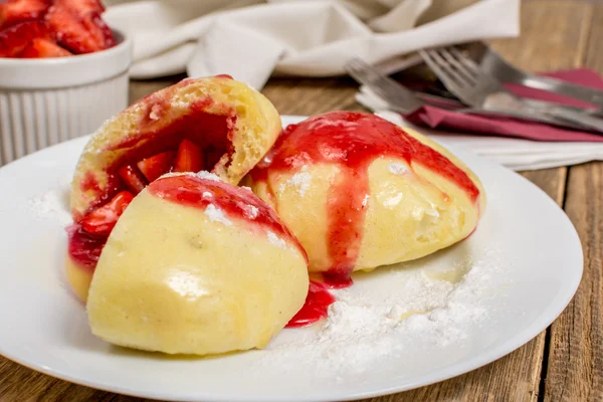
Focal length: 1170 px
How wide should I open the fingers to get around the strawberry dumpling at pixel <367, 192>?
3.8 inches
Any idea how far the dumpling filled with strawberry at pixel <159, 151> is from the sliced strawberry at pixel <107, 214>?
1.4 inches
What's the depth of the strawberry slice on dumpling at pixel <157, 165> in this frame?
18.9 inches
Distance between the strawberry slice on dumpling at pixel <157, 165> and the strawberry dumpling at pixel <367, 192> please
3.4 inches
